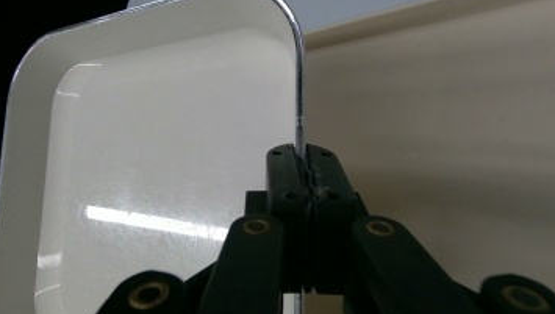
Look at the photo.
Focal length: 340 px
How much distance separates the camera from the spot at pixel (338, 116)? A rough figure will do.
19 cm
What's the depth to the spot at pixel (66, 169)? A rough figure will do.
23 cm
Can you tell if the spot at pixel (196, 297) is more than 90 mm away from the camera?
No
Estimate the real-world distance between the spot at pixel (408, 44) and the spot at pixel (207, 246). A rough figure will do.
14 cm
